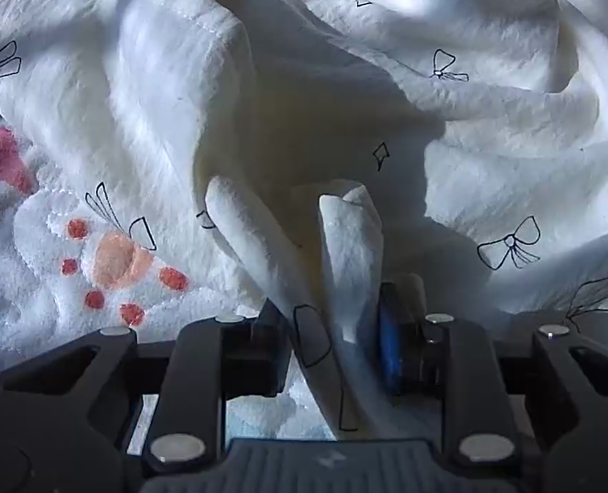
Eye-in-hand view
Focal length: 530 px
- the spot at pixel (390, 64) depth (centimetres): 20.3
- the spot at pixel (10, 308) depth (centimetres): 17.4
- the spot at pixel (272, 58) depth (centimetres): 19.4
